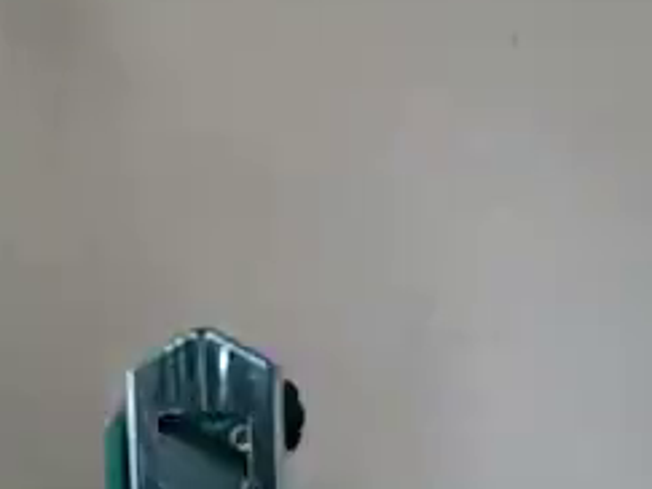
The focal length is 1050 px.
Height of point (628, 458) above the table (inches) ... 0.0
